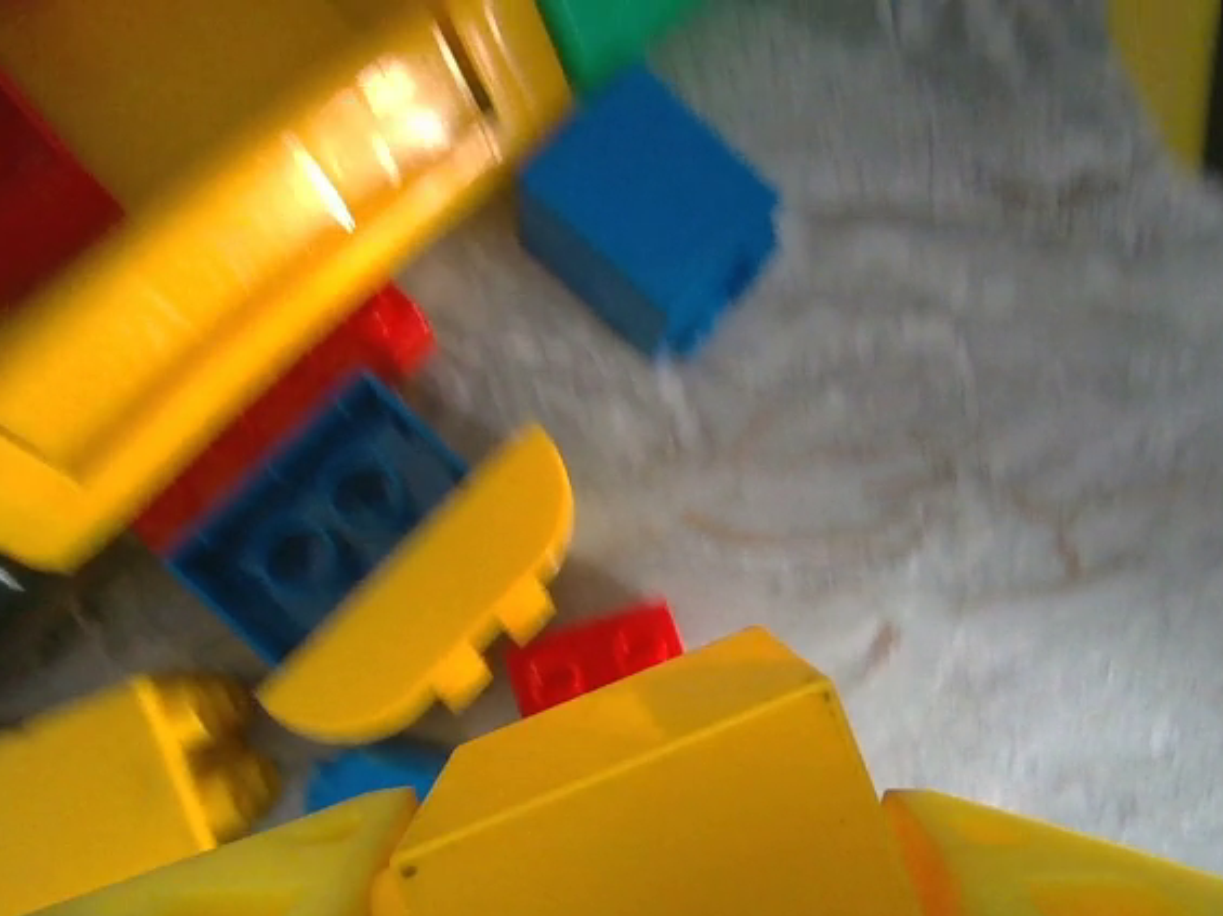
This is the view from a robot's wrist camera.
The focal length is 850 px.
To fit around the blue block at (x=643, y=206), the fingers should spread 1.7 inches.
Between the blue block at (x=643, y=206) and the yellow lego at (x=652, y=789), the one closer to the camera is the yellow lego.
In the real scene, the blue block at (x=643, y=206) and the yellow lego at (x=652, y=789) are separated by 4.4 inches, point to point.
